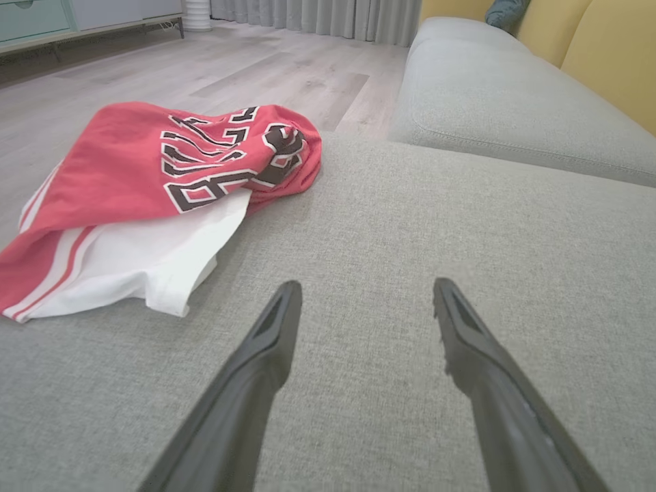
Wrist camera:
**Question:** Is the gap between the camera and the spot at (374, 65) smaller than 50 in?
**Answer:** no

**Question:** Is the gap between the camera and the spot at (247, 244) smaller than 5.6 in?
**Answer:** no

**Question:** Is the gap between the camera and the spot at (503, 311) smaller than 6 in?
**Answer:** no

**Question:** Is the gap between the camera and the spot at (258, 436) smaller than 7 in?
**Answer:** yes

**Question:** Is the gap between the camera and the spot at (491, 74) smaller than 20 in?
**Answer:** no

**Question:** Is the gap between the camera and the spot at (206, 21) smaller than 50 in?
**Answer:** no

